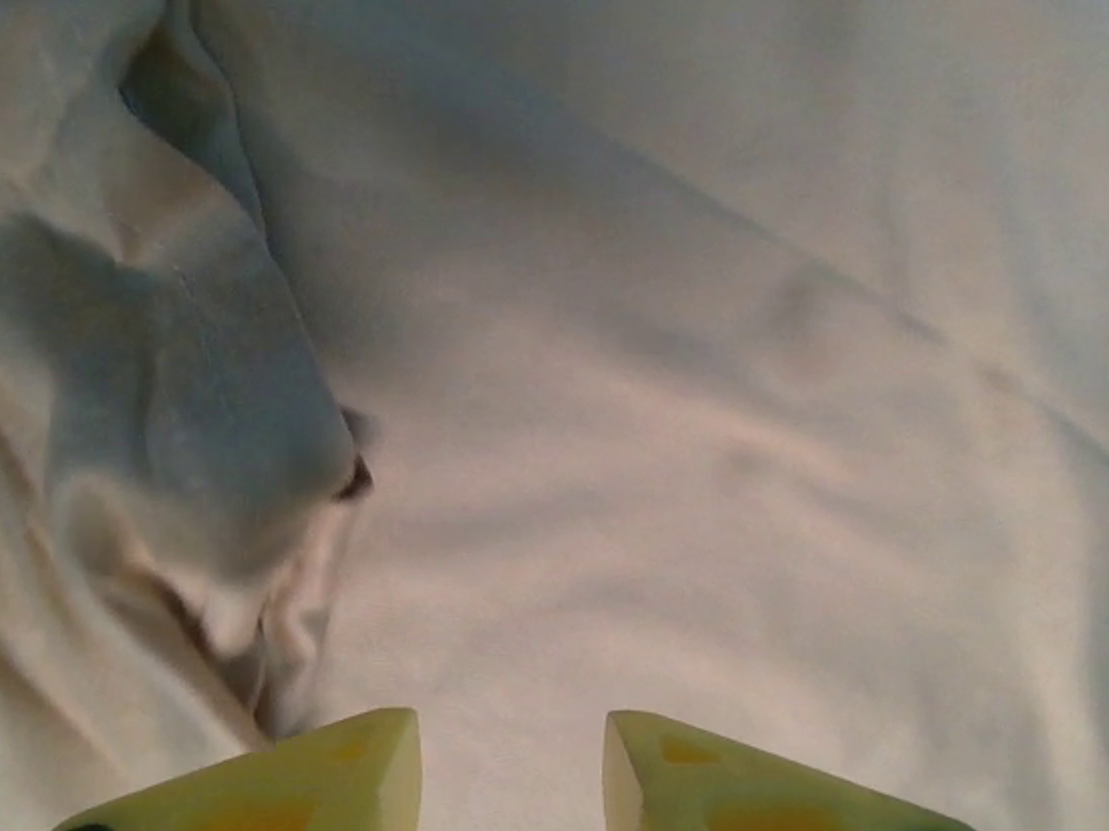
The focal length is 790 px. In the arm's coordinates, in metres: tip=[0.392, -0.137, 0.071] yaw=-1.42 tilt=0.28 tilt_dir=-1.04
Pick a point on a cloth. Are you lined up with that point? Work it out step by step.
Cloth: pixel (703, 423)
Where the gripper would land: (439, 551)
Offset right in the image: about 0.048 m
Offset up in the image: about 0.020 m
Image right, in the arm's axes = (cos(yaw), sin(yaw)) = (cos(-1.42), sin(-1.42)) = (0.150, -0.989)
Image up, in the arm's axes = (-sin(yaw), cos(yaw)) = (0.989, 0.150)
Move = offset right * image right + offset up * image up = 0.048 * (0.150, -0.989) + 0.020 * (0.989, 0.150) = (0.027, -0.044) m
Goal = tip + move = (0.392, -0.137) + (0.027, -0.044) = (0.419, -0.181) m
Distance to move = sqrt(0.027^2 + (-0.044)^2) = 0.052 m
Lined up (within 0.02 m)? 0.052 >= 0.02, so no
